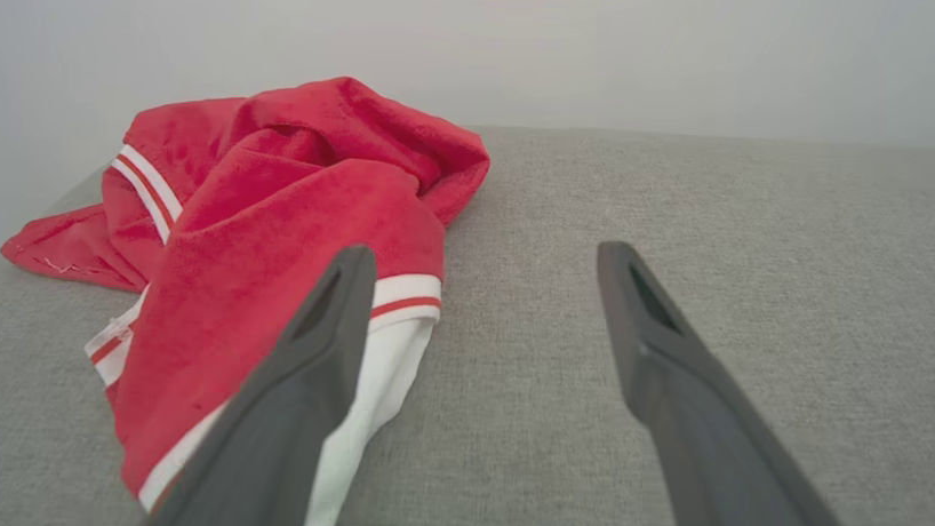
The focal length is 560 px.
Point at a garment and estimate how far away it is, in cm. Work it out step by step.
Pixel: (285, 174)
Edges: (122, 475), (332, 80)
Size in the image = √((332 − 122)² + (475 − 80)²) = 447 px
Actual size ≈ 18.5 cm
Distance from the camera = focal length × actual size / size in the image = 560 × 18.5 / 447 = 23.2 cm
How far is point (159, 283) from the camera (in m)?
0.21
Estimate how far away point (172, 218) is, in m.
0.28
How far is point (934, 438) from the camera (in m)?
0.21
